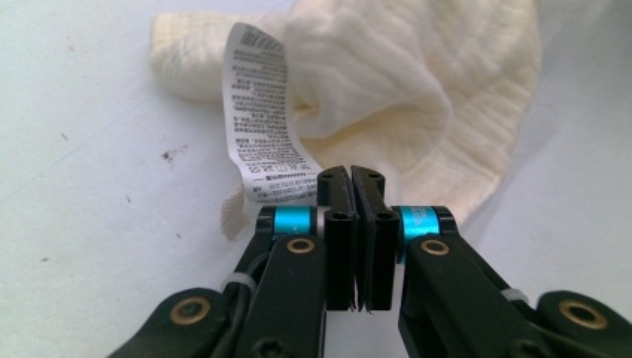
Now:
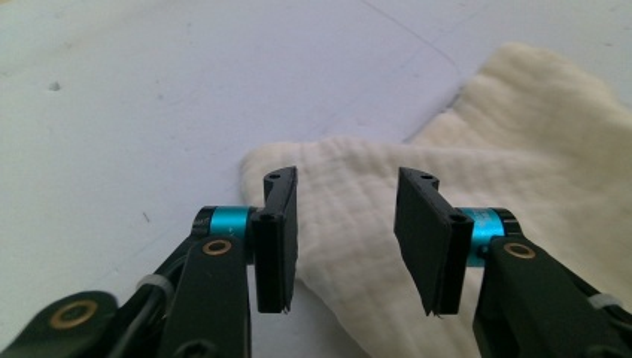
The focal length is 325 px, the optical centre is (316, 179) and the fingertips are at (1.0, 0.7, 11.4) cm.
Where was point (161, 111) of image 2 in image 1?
[73, 59]
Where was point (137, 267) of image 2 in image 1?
[60, 173]
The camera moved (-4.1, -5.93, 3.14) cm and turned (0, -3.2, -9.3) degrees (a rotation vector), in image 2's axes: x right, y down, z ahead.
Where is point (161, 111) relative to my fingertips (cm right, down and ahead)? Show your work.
Match in image 1: (73, 59)
Lens distortion: small
Corrected for the turn = (73, 59) rotated by (0, 3.2, 9.3) degrees = (121, 29)
Parallax in y = 29 - 111 = -82 px
Pixels from centre = 29 - 179 = -150 px
Depth = (focal length * move down - pixels from centre * move ahead) / parallax = (325 * (-5.93) - (-150) * 3.14) / (-82) = (-1927.25 - (-471)) / (-82) = -1456.25 / (-82) = 17.8 cm
Right of the camera = (x - centre x) * depth / focal length = (161 - 316) * 17.8 / 325 = -8.5 cm
Down from the camera = (y - centre y) * depth / focal length = (111 - 179) * 17.8 / 325 = -3.7 cm
Offset = (right, down, depth) - fingertips = (-8.5, -3.7, 17.8) - (1.0, 0.7, 11.4) = (-9.5, -4.4, 6.4) cm
Between the fingers? no
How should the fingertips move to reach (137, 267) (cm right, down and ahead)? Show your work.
Match in image 1: (60, 173)
Lens distortion: small
Corrected for the turn = (60, 173) rotated by (0, 3.2, 9.3) degrees = (92, 135)
Parallax in y = 135 - 267 = -132 px
Pixels from centre = 135 - 179 = -44 px
Depth = (focal length * move down - pixels from centre * move ahead) / parallax = (325 * (-5.93) - (-44) * 3.14) / (-132) = (-1927.25 - (-138.16)) / (-132) = -1789.09 / (-132) = 13.6 cm
Right of the camera = (x - centre x) * depth / focal length = (137 - 316) * 13.6 / 325 = -7.5 cm
Down from the camera = (y - centre y) * depth / focal length = (267 - 179) * 13.6 / 325 = 3.7 cm
Offset = (right, down, depth) - fingertips = (-7.5, 3.7, 13.6) - (1.0, 0.7, 11.4) = (-8.5, 3.0, 2.2) cm
Between the fingers? no
